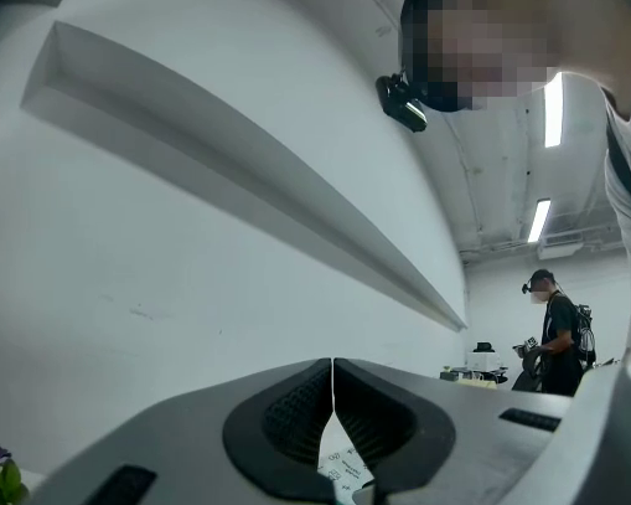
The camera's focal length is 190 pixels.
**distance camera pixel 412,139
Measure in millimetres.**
1768

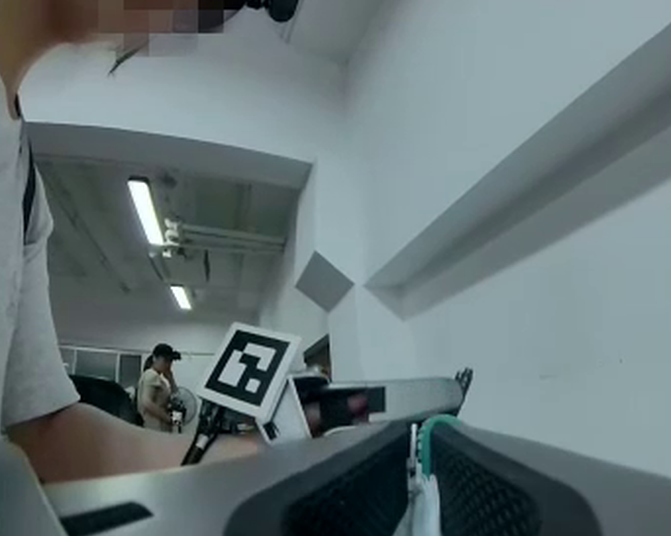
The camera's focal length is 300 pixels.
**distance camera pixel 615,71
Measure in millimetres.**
293

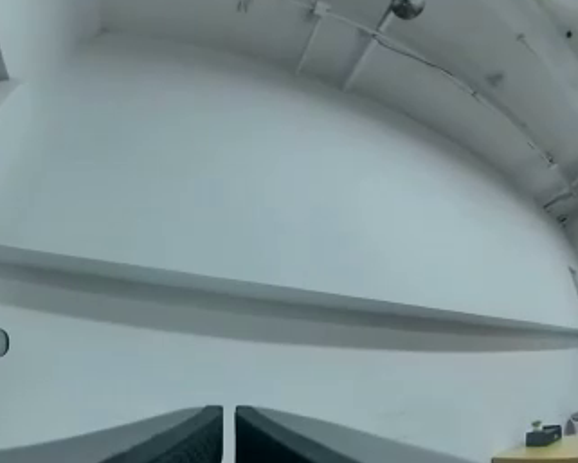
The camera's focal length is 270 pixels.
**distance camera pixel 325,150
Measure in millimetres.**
1394

